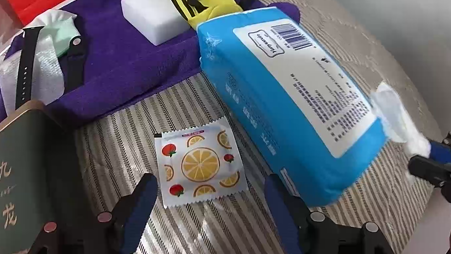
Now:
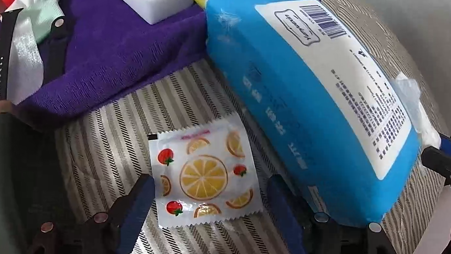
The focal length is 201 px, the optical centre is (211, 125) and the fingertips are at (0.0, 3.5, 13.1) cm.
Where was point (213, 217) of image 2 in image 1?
[209, 195]
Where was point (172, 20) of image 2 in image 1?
[173, 42]
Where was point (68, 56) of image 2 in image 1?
[86, 71]
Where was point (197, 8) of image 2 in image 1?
[192, 32]
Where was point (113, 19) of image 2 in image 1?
[123, 41]
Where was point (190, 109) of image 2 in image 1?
[188, 114]
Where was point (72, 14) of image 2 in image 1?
[86, 34]
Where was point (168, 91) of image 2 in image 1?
[170, 99]
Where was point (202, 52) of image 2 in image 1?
[198, 67]
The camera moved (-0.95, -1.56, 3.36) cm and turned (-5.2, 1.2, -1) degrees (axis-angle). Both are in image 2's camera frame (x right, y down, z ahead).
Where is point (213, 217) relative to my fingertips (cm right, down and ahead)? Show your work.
In image 1: (209, 195)
Lens distortion: small
Corrected for the turn = (209, 195) rotated by (5.2, -1.2, 1) degrees = (204, 175)
Shift in y = 175 − 217 = -42 px
Pixels from centre = 175 − 125 = 50 px
Depth = (focal length × move down − pixels from centre × move ahead) / shift = (201 × (-1.56) − 50 × 3.36) / (-42) = (-313.56 − 168) / (-42) = -481.56 / (-42) = 11.5 cm
Right of the camera ≈ 0.1 cm
Down from the camera ≈ 5.7 cm
From the fingertips = (right, down, depth) − fingertips = (0.1, 5.7, 11.5) − (0.0, 3.5, 13.1) = (0.1, 2.2, -1.6) cm
Between the fingers? maybe
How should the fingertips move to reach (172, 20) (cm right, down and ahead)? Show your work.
In image 1: (173, 42)
Lens distortion: too large to triangulate
Estimated depth ≈ 15.9 cm
Right of the camera ≈ -3.4 cm
Down from the camera ≈ -9.3 cm
From the fingertips = (right, down, depth) − fingertips = (-3.4, -9.3, 15.9) − (0.0, 3.5, 13.1) = (-3.4, -12.8, 2.8) cm
Between the fingers? no
